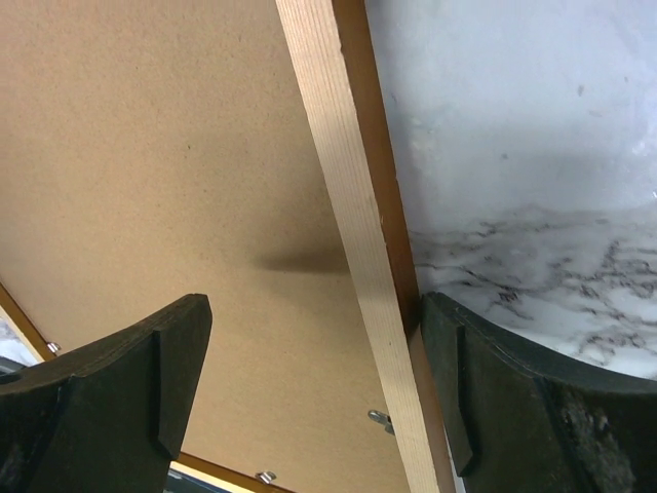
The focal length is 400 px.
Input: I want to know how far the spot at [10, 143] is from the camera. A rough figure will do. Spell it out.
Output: eight inches
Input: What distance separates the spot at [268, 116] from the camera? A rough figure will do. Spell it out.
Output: five inches
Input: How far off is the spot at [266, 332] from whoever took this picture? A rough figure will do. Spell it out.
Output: eight inches
